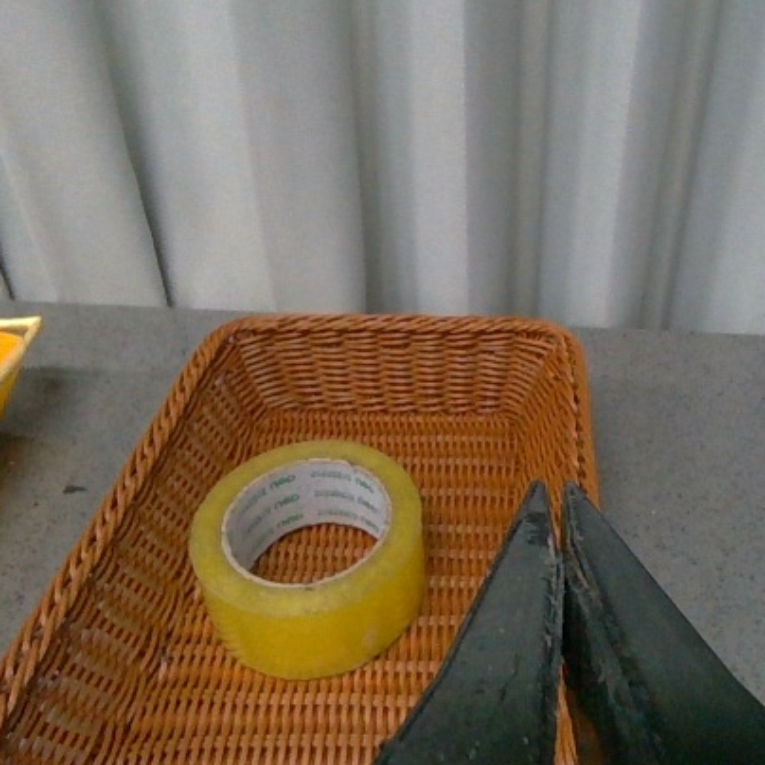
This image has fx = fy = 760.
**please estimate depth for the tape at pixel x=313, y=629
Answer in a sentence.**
Along the camera's viewing axis, the tape at pixel x=313, y=629 is 13.0 inches out.

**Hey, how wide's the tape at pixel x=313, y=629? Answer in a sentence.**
The tape at pixel x=313, y=629 measures 4.1 inches across.

